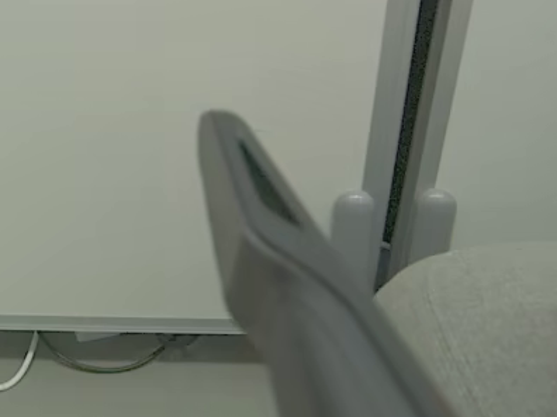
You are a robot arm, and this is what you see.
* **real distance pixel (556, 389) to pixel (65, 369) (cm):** 57
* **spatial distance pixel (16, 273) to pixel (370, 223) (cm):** 37
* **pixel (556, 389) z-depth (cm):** 38
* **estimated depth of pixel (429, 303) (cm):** 45
